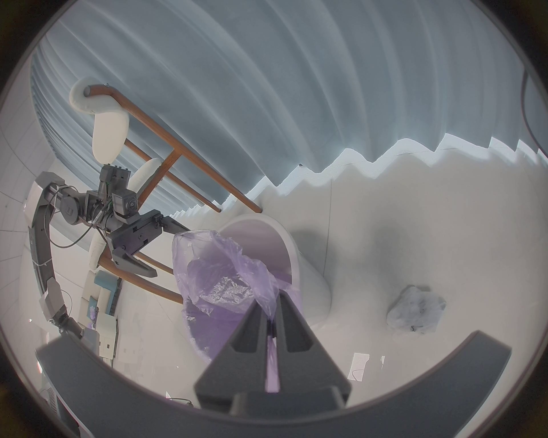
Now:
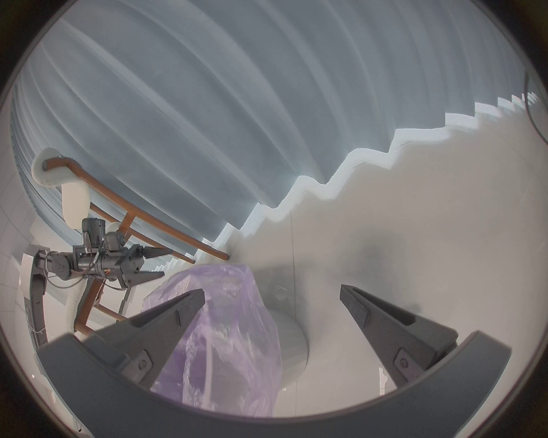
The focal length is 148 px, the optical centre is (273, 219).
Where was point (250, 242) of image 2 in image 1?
[283, 200]
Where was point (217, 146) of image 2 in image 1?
[281, 100]
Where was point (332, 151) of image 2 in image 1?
[385, 134]
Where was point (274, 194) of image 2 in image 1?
[321, 159]
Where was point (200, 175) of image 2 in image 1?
[251, 125]
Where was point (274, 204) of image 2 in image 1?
[318, 169]
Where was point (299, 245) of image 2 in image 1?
[337, 212]
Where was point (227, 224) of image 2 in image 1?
[263, 179]
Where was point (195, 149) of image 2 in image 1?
[252, 99]
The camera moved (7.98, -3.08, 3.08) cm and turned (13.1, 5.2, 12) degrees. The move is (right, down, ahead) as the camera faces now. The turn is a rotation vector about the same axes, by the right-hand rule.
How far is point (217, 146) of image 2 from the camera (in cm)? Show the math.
Same point in image 1: (281, 100)
Lens distortion: too large to triangulate
Depth ≈ 34.9 cm
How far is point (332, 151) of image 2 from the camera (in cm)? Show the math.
Same point in image 1: (385, 134)
Lens distortion: too large to triangulate
Depth ≈ 39.6 cm
